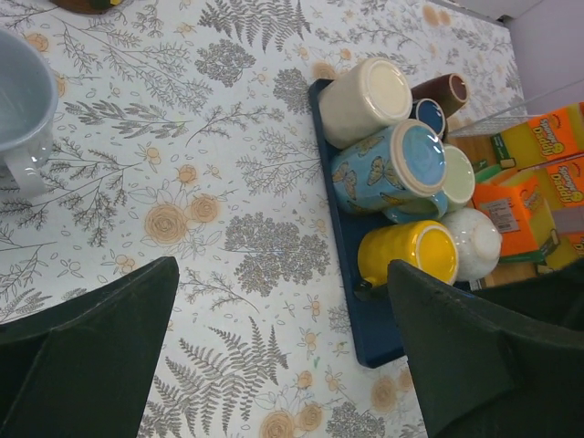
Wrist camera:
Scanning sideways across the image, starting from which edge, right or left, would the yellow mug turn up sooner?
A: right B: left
A: right
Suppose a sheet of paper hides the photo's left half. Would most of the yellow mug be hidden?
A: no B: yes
A: no
